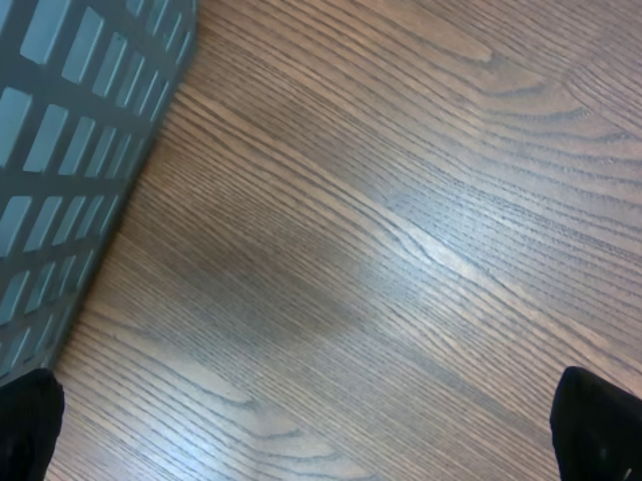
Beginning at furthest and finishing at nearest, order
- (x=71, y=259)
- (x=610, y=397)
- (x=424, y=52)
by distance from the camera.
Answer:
1. (x=424, y=52)
2. (x=71, y=259)
3. (x=610, y=397)

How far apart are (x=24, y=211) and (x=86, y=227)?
2.73 inches

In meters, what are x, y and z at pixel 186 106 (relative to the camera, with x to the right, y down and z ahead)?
(-0.092, -0.092, 0.292)

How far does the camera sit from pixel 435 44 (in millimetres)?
288

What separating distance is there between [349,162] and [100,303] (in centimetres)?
20.2

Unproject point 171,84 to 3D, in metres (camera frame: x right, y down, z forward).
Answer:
(-0.094, -0.098, 0.267)

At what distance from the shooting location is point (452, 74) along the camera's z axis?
0.29 meters

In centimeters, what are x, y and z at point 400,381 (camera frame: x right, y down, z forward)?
(5.4, 9.7, 30.2)

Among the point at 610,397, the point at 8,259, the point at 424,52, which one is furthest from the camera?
the point at 424,52

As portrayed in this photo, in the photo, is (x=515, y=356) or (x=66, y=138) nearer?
(x=66, y=138)

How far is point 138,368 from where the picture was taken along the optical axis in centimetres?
30.3

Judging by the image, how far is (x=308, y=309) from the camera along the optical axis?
0.30 metres

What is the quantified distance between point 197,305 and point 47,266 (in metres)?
0.11

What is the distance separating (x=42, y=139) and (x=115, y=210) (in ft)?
0.41

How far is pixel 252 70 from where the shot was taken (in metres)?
0.29

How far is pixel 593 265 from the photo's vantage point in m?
0.30

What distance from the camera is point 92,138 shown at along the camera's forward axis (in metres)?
0.19

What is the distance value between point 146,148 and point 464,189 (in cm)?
21.0

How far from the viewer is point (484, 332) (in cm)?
29.9

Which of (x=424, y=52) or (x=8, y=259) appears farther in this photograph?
(x=424, y=52)

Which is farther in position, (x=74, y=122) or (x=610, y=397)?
(x=74, y=122)

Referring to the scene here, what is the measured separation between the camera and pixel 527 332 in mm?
299

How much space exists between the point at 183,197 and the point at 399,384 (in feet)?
0.65
